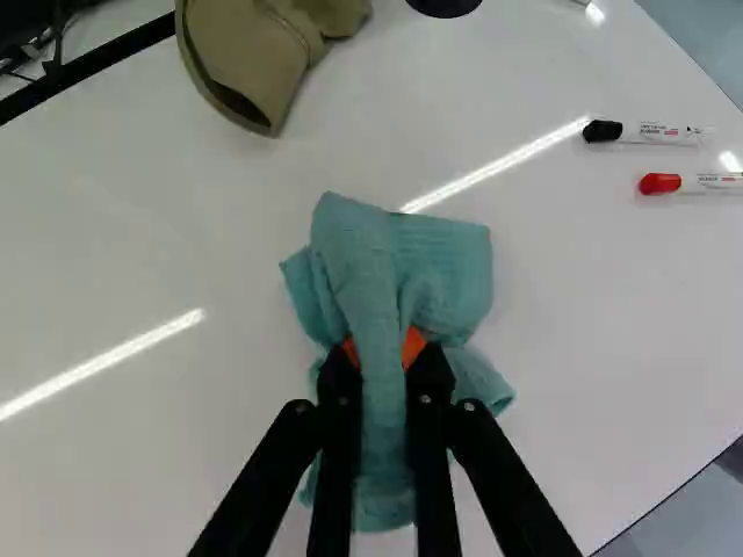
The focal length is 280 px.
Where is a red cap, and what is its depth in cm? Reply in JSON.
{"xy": [656, 185], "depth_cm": 23.5}
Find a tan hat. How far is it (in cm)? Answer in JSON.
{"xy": [249, 51], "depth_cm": 24.0}
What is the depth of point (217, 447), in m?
0.208
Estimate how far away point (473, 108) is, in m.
0.265
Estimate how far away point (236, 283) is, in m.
0.234
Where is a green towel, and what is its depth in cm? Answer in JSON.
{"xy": [377, 272], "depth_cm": 15.4}
